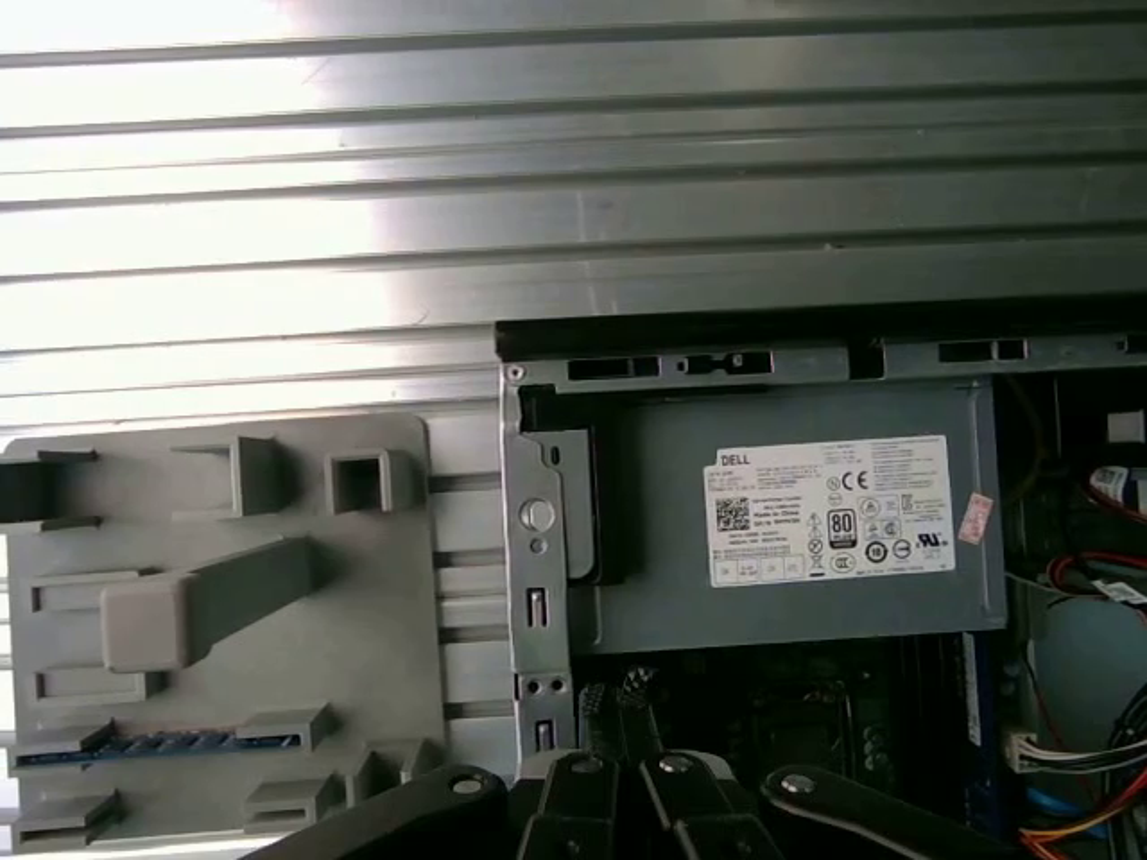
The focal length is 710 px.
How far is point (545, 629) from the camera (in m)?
0.204
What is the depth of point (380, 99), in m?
0.379
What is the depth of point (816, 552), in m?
0.219
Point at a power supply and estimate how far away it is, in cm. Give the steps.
Pixel: (789, 538)
Edges: (597, 523), (974, 501)
Apparent size = sqrt((974 - 597)^2 + (523 - 501)^2) = 378 px
True size ≈ 11.9 cm
Distance from the camera = focal length * true size / apparent size = 710 * 11.9 / 378 = 22.4 cm
